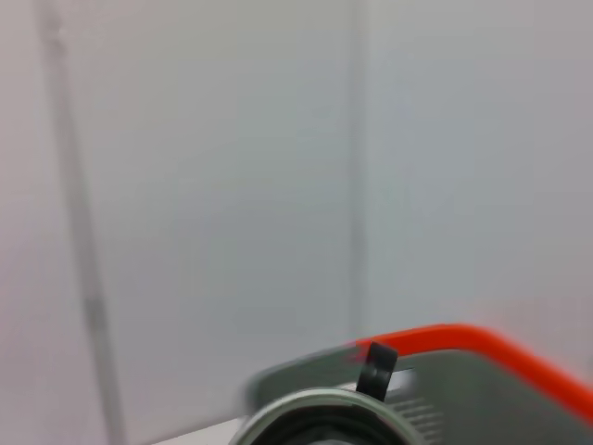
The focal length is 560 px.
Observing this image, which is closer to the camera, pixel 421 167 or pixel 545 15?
pixel 545 15

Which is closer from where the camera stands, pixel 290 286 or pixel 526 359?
pixel 526 359

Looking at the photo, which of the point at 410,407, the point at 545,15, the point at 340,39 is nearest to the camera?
the point at 545,15

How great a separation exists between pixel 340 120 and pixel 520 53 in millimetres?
283

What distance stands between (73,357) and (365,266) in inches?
14.97

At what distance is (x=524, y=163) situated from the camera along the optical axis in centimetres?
47.5

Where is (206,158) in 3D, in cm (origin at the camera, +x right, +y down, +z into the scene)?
(-11.6, -7.9, 67.3)

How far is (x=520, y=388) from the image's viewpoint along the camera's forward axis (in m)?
0.493

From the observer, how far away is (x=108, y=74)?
61.6cm

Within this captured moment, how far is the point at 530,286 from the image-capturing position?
488 millimetres

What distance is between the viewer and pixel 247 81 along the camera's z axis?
2.179ft

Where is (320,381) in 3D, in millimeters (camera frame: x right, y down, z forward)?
(17, 150, 536)

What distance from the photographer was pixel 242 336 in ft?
2.482

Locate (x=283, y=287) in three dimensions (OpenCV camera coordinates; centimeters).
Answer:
(-2.6, 8.6, 75.6)

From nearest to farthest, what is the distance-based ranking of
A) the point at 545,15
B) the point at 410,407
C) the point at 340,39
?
the point at 545,15
the point at 410,407
the point at 340,39

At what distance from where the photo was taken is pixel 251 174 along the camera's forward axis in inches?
27.45

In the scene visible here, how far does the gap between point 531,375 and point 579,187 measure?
0.544 feet

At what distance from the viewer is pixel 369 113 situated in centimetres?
67.5

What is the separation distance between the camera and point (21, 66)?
0.588 meters

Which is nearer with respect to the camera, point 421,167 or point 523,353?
point 523,353

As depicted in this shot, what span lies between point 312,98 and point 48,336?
42.8cm

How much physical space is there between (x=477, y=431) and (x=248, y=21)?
50.1 centimetres

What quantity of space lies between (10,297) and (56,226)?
9.7 centimetres
